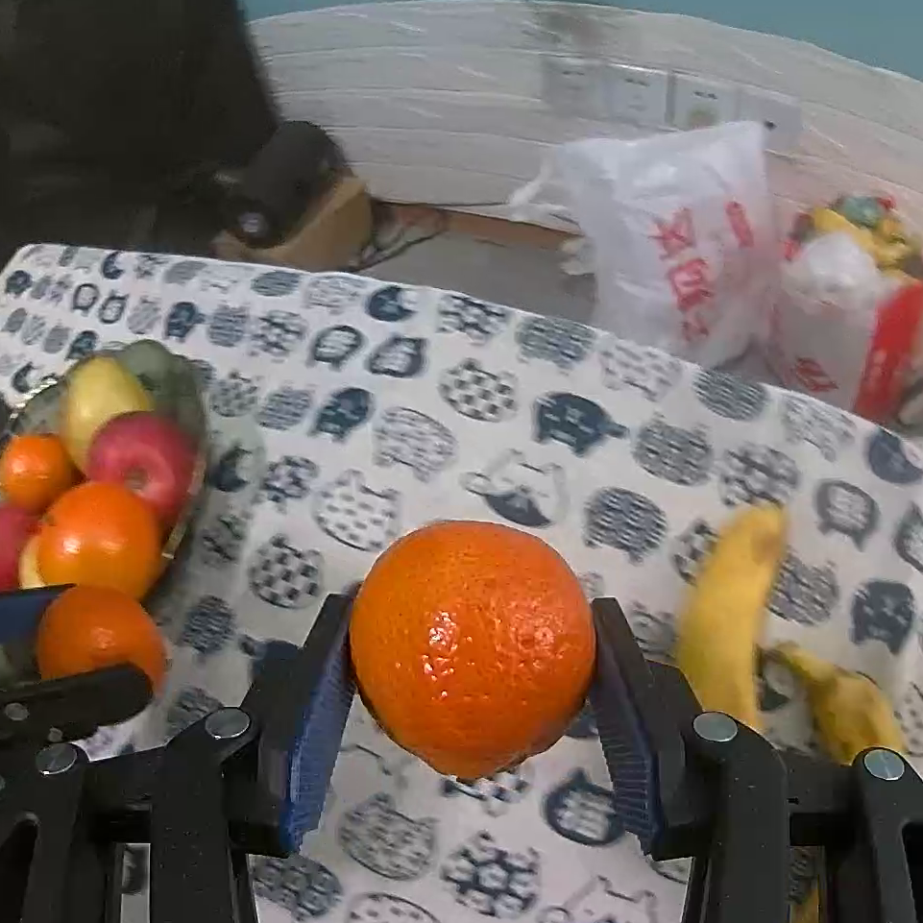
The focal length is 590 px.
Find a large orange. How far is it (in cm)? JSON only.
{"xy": [471, 622], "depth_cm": 9.1}
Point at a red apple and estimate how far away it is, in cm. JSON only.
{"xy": [145, 453], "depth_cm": 28.0}
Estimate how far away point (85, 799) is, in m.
0.056
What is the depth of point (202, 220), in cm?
84.8
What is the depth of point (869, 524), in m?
0.251
